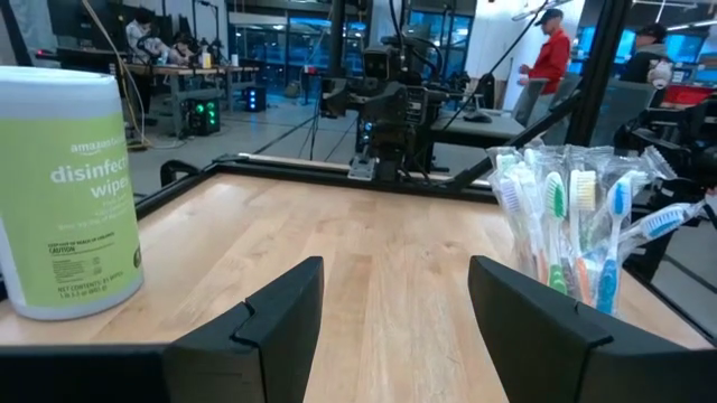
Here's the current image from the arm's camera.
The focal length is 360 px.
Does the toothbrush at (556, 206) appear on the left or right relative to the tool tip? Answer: Right
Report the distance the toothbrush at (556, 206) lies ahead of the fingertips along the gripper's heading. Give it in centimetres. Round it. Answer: Approximately 15 cm
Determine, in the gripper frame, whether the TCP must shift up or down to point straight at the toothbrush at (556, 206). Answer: Down
